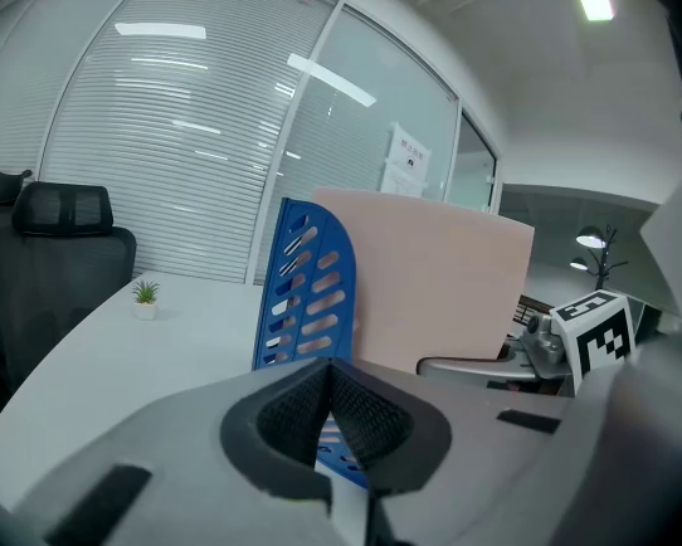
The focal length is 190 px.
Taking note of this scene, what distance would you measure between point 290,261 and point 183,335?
1.310 ft

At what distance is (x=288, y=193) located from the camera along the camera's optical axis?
0.836 m

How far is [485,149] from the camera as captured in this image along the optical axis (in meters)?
1.739

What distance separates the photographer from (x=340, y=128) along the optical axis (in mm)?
855

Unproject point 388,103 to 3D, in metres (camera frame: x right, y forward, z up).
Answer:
(0.316, 0.942, 1.069)

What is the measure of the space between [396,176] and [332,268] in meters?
1.159

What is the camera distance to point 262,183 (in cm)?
75.8

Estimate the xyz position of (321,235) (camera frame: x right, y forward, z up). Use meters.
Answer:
(-0.020, 0.193, 0.038)

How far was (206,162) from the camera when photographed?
2.038ft

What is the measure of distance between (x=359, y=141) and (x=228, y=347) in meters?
1.122

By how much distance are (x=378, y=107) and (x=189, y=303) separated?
4.560 feet

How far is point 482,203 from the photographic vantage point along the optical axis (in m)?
1.932

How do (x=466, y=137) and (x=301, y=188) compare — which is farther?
(x=466, y=137)

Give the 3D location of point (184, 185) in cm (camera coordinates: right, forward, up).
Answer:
(-65.4, 60.4, 36.2)

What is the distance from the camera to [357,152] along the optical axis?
94.3 cm

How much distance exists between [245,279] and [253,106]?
814 mm

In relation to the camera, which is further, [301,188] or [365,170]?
[365,170]

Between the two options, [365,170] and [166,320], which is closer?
[166,320]

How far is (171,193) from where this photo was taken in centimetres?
58.6

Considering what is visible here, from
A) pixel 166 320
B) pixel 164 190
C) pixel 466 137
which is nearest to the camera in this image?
pixel 166 320

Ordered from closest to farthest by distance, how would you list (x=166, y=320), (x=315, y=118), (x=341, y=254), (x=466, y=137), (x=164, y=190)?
(x=341, y=254), (x=166, y=320), (x=164, y=190), (x=315, y=118), (x=466, y=137)

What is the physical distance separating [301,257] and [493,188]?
2.850 m

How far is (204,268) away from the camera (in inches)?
29.17
